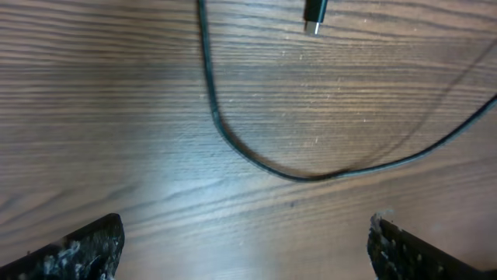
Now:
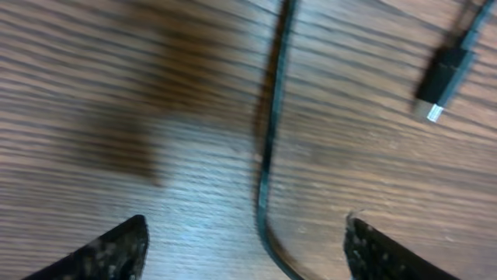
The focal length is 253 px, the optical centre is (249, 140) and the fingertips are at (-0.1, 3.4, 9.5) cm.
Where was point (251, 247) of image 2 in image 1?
[221, 147]
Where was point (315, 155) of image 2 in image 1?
[246, 73]
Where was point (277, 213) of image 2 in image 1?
[232, 119]
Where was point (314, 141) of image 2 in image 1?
[242, 64]
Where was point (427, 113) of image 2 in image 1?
[314, 30]
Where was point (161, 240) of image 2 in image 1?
[159, 151]
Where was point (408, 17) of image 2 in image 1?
out of view
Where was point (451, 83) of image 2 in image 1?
[322, 4]
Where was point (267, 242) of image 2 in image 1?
[230, 141]
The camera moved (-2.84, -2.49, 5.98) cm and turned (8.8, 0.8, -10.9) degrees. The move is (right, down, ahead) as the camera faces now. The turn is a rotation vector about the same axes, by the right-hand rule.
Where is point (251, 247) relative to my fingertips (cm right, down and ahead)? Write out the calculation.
In image 1: (221, 147)
Lens distortion: small
Corrected for the turn = (221, 147) rotated by (-8.8, -0.8, 10.9) degrees = (212, 180)
Disparity in y = 180 - 247 = -67 px
Pixels from centre = 180 - 140 = 40 px
Depth = (focal length × move down - pixels from centre × move ahead) / disparity = (253 × (-2.49) - 40 × 5.98) / (-67) = (-629.97 - 239.2) / (-67) = -869.17 / (-67) = 13.0 cm
Right of the camera = (x - centre x) × depth / focal length = (251 - 249) × 13.0 / 253 = 0.1 cm
Down from the camera = (y - centre y) × depth / focal length = (247 - 140) × 13.0 / 253 = 5.5 cm
Offset = (right, down, depth) - fingertips = (0.1, 5.5, 13.0) - (-0.1, 3.4, 9.5) = (0.2, 2.1, 3.5) cm
Between the fingers? no
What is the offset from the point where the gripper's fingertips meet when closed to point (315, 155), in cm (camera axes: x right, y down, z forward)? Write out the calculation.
In image 1: (246, 73)
Lens distortion: small
Corrected for the turn = (246, 73) rotated by (-8.8, -0.8, 10.9) degrees = (251, 113)
Disparity in x = 251 - 315 = -64 px
Pixels from centre = 251 - 249 = 2 px
Depth = (focal length × move right - pixels from centre × move ahead) / disparity = (253 × (-2.84) - 2 × 5.98) / (-64) = (-718.52 - 11.96) / (-64) = -730.48 / (-64) = 11.4 cm
Right of the camera = (x - centre x) × depth / focal length = (315 - 249) × 11.4 / 253 = 3.0 cm
Down from the camera = (y - centre y) × depth / focal length = (155 - 140) × 11.4 / 253 = 0.7 cm
Offset = (right, down, depth) - fingertips = (3.0, 0.7, 11.4) - (-0.1, 3.4, 9.5) = (3.1, -2.7, 1.9) cm
Between the fingers? no
